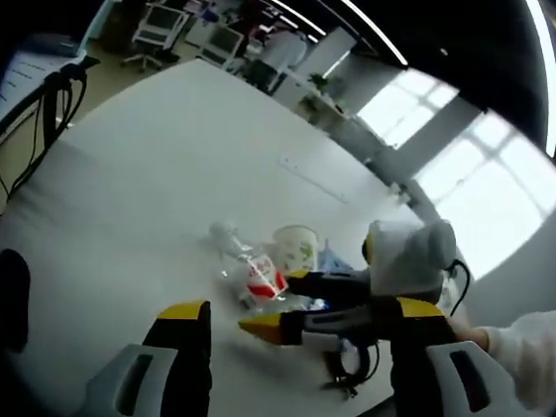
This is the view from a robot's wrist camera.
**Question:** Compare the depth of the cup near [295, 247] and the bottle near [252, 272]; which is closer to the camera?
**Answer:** The bottle

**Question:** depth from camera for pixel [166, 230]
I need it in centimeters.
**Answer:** 24.3 centimeters

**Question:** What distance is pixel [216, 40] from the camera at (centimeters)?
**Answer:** 185.1 centimeters

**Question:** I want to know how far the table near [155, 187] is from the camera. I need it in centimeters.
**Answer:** 26.7 centimeters

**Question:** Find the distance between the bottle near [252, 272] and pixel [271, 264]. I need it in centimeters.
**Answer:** 2.8 centimeters

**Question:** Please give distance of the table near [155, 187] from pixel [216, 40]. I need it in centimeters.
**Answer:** 261.4 centimeters

